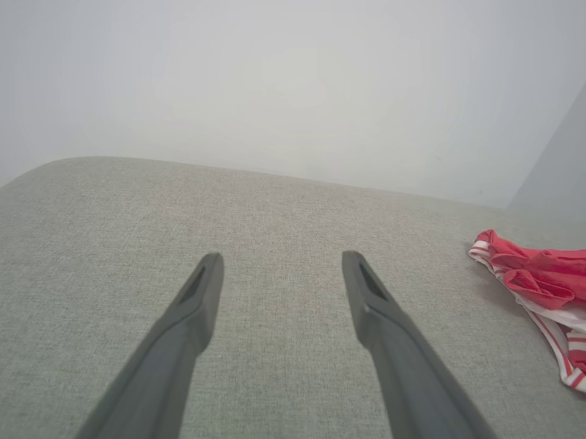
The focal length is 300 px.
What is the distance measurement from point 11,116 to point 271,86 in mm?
519

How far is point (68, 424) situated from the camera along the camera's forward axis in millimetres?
159

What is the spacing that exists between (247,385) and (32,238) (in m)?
0.24

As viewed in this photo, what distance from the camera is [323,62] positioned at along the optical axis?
0.54 metres

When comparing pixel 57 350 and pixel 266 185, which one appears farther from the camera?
pixel 266 185

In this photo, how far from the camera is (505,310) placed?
0.879 ft

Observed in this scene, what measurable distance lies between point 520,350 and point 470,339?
0.04 m

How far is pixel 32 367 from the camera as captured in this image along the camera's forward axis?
177 mm

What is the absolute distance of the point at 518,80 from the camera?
593mm

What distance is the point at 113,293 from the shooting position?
22.5cm

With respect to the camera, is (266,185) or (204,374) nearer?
(204,374)

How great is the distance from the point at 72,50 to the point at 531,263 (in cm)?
73.3

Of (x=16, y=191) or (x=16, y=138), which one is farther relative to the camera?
(x=16, y=138)

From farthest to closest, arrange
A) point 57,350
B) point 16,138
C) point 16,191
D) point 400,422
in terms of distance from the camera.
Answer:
point 16,138 → point 16,191 → point 57,350 → point 400,422

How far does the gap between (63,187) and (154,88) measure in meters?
0.29

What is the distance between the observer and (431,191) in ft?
2.37

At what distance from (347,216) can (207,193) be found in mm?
172

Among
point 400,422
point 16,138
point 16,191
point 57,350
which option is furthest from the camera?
point 16,138

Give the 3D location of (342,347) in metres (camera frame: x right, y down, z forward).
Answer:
(0.036, 0.093, 0.218)

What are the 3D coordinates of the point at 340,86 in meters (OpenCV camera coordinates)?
(0.093, -0.260, 0.568)

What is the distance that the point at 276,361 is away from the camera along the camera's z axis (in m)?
0.20

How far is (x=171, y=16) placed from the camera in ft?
1.56

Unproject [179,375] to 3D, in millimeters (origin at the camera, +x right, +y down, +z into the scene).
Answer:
(-25, 35, 66)
